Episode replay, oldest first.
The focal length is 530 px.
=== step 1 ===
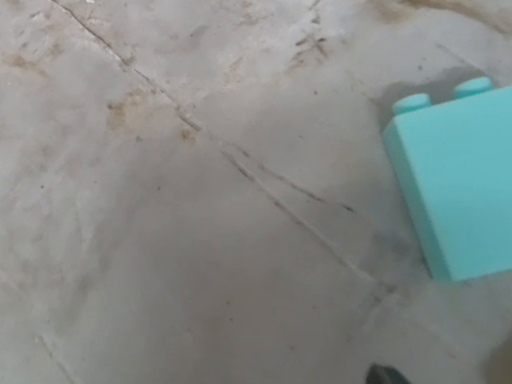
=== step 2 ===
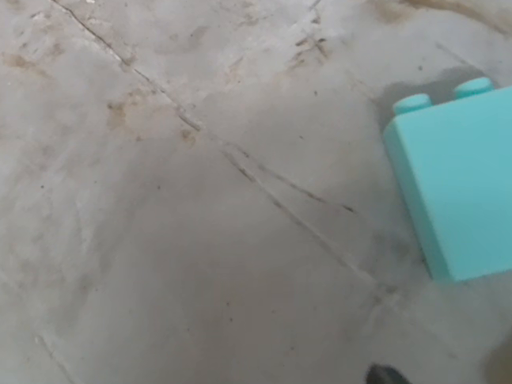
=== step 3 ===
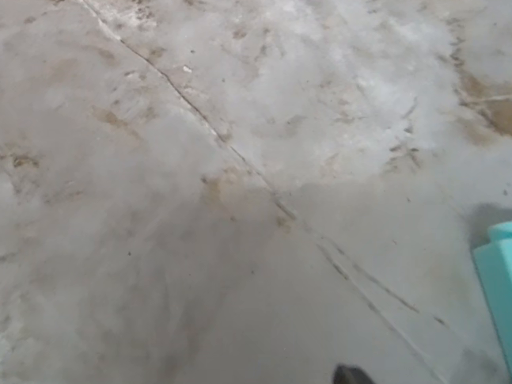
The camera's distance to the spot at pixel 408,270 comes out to 0.172 meters.
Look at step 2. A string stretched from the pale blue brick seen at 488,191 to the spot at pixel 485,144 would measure 0.011 meters.
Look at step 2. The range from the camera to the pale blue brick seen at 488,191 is 0.141 meters.
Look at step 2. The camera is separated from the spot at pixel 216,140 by 0.159 meters.
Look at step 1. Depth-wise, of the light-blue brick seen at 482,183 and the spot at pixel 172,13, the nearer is the light-blue brick seen at 482,183.
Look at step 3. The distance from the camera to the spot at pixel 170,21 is 0.181 meters.
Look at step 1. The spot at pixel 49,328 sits 0.150 meters from the camera.
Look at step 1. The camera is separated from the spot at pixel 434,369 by 0.149 meters.
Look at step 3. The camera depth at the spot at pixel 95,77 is 0.172 meters.
